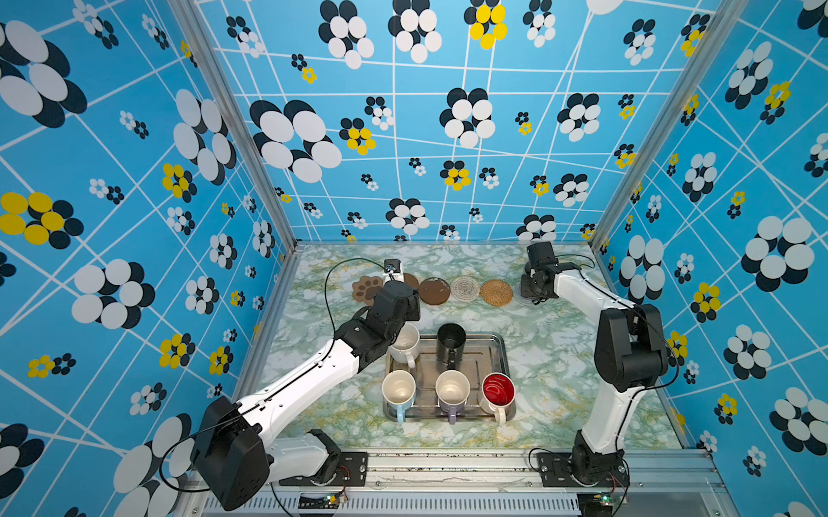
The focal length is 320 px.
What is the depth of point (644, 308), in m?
0.533
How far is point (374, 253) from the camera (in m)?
1.198
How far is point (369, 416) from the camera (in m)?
0.833
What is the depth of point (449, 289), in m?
1.085
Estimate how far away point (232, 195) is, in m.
0.915
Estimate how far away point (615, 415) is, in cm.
57.9
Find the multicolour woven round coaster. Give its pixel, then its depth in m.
(464, 289), 1.085 m
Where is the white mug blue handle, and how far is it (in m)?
(399, 387), 0.861 m
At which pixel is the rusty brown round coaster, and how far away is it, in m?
(434, 290), 1.089 m
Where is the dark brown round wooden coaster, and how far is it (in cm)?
(410, 281), 111.2 cm
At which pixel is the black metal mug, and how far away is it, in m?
(451, 337), 0.918 m
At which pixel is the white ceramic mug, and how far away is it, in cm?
(408, 343), 95.0 cm
